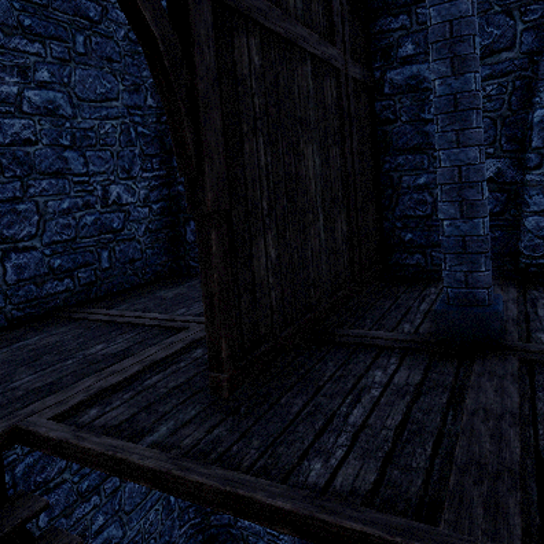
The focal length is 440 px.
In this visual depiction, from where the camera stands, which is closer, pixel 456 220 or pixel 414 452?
pixel 414 452

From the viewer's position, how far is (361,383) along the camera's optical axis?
351 cm

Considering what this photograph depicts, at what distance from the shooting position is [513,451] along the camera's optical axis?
2489 mm

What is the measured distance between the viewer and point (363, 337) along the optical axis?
440 cm

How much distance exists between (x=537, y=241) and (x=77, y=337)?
5.92 meters

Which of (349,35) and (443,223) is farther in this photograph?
(349,35)

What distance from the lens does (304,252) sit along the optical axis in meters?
4.33

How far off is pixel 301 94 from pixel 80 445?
3491 mm

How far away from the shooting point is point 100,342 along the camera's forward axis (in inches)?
201

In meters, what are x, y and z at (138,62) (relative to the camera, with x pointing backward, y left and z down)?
(-7.80, 2.50, -3.93)

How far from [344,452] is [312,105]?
10.9 ft

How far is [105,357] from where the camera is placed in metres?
4.61

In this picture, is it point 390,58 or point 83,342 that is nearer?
point 83,342

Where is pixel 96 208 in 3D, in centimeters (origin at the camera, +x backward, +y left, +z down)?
(-725, 289, -109)

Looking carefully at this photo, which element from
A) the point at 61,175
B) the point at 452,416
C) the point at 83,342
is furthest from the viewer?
the point at 61,175

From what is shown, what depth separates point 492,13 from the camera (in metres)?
5.51

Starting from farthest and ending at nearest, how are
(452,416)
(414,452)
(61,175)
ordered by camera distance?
(61,175)
(452,416)
(414,452)

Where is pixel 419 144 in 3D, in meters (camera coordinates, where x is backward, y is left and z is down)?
(-6.35, -2.22, -1.92)

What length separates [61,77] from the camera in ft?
21.4

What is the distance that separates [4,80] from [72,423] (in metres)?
5.00

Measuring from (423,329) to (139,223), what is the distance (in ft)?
18.1

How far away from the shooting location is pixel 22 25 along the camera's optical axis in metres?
5.95

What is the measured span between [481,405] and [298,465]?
1.28 meters
